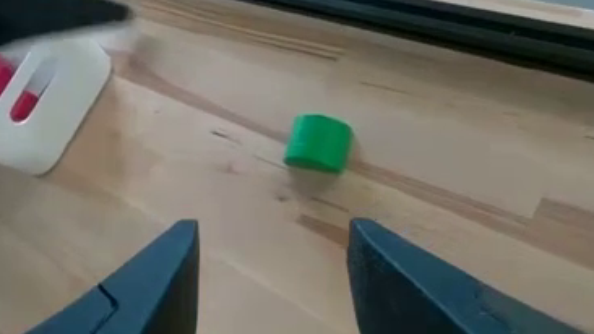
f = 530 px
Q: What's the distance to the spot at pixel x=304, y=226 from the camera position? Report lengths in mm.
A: 334 mm
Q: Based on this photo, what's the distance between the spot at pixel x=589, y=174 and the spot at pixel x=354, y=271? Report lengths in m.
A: 0.235 m
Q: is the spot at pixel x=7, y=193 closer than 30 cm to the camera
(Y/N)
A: N
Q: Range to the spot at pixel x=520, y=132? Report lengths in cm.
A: 31.1 cm
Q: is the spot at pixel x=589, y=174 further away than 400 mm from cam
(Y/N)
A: N
